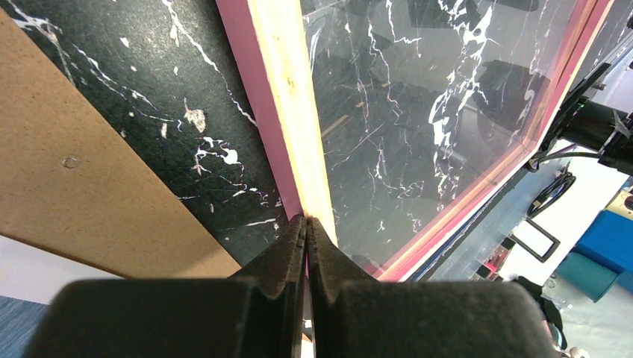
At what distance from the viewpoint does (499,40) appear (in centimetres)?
21.8

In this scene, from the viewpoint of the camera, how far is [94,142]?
86 millimetres

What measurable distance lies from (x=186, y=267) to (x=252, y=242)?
0.04m

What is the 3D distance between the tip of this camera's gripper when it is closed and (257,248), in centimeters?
3.4

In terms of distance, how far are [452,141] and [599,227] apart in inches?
104.04

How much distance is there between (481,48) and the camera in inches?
8.16

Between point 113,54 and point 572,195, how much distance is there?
2713mm

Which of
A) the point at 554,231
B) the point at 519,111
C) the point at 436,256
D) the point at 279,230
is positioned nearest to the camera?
the point at 279,230

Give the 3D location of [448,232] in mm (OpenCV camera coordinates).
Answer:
(149, 54, 346)

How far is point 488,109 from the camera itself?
0.895ft

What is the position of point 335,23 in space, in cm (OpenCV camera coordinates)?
(1.0, -6.1, 12.2)

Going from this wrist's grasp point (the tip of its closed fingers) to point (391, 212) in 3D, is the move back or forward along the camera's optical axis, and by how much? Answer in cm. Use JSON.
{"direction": "forward", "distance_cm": 10.5}

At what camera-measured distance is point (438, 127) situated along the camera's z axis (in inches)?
9.04

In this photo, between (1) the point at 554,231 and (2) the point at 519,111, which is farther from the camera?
(1) the point at 554,231

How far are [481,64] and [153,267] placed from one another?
0.757 ft

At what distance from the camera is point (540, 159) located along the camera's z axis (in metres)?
0.51

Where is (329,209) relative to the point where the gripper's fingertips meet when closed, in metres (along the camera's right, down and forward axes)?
(0.012, -0.005, 0.007)

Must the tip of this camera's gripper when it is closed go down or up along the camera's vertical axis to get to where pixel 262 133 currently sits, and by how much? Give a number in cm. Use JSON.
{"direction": "up", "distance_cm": 3.7}

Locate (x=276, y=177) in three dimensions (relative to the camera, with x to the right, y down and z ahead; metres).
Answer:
(-0.015, -0.002, 0.143)

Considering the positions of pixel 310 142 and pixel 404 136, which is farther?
pixel 404 136

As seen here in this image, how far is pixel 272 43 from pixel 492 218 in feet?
1.89

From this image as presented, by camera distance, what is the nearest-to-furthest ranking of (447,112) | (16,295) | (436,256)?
(16,295), (447,112), (436,256)

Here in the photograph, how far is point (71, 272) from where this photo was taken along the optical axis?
101mm

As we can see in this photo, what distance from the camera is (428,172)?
0.854 feet

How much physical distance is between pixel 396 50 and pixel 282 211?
0.317ft

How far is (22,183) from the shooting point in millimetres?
81

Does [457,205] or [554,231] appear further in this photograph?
[554,231]
